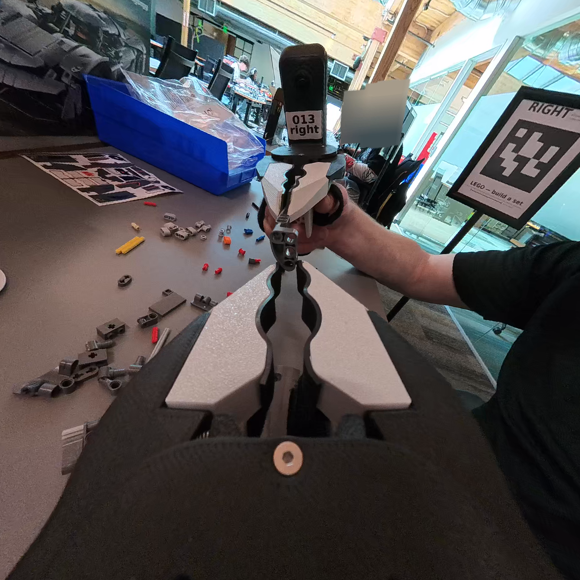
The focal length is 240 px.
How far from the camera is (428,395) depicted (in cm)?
6.5

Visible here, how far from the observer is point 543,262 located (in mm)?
338

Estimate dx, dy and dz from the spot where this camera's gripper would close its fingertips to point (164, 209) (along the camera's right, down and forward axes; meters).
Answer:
(-0.196, -0.110, 0.228)

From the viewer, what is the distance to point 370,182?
185.3cm

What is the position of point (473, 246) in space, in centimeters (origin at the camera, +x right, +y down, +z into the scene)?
(294.0, -68.8, 389.1)

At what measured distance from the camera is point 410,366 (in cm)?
7.3

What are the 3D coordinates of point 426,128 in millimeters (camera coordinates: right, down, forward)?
(2428, -2862, 4313)

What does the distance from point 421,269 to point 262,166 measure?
0.342 m

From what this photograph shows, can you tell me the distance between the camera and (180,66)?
6.206 feet

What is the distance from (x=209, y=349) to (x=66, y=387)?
5.77 inches

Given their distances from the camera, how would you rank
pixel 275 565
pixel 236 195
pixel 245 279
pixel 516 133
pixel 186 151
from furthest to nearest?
pixel 516 133
pixel 236 195
pixel 186 151
pixel 245 279
pixel 275 565

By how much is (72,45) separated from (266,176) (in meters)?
0.478

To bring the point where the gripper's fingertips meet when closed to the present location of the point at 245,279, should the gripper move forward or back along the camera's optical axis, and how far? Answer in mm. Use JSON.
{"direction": "forward", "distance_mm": 169}

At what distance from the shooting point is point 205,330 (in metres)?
0.086

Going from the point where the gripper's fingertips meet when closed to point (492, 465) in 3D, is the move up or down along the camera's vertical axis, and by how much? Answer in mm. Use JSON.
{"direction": "down", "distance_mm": 53}

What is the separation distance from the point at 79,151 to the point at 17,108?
0.080 meters

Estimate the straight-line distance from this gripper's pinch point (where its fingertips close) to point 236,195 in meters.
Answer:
0.445

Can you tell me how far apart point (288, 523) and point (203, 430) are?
0.028 m

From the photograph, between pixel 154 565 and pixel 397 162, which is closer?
pixel 154 565

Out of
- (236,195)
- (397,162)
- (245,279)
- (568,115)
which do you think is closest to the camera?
(245,279)

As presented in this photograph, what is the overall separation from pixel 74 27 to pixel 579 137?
109.7 centimetres

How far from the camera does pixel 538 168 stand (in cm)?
67.8

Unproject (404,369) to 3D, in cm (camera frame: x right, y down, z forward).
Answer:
(3.4, 2.4, 7.2)

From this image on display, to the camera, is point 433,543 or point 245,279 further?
point 245,279

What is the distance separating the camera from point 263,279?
4.50 inches

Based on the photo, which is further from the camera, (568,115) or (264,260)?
(568,115)

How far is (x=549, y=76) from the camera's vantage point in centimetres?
317.1
